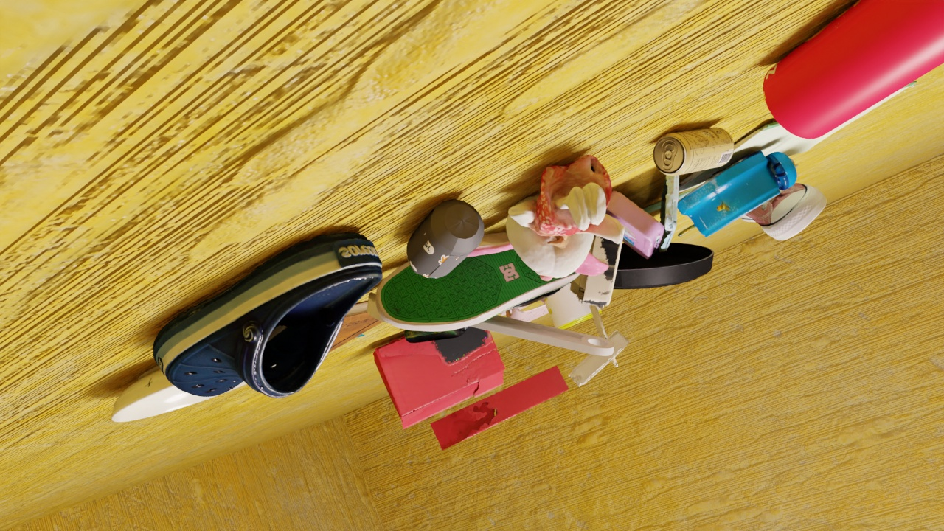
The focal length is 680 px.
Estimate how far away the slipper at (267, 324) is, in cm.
55.3
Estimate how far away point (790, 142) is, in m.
0.839
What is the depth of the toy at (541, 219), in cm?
61.0
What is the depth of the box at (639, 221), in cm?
82.7
